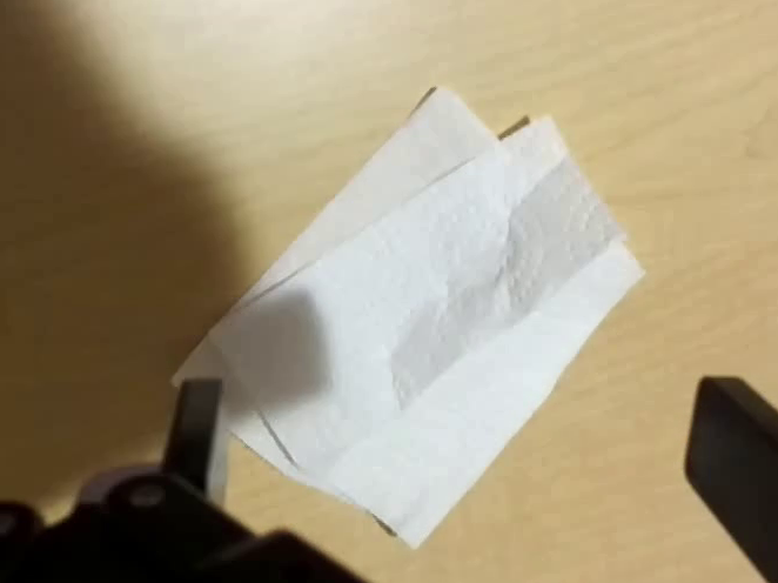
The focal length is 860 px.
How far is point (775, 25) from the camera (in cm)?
33.8
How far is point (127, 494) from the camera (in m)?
0.11
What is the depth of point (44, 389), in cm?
31.4
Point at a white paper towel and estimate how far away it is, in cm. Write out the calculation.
Position in the image: (394, 347)
Opposite edges: (284, 473), (565, 149)
Span in the image = √((565 - 284)² + (473 - 149)²) = 429 px
Physical span ≈ 16.8 cm
Depth = focal length · physical span / span in the image = 860 · 16.8 / 429 = 33.7 cm
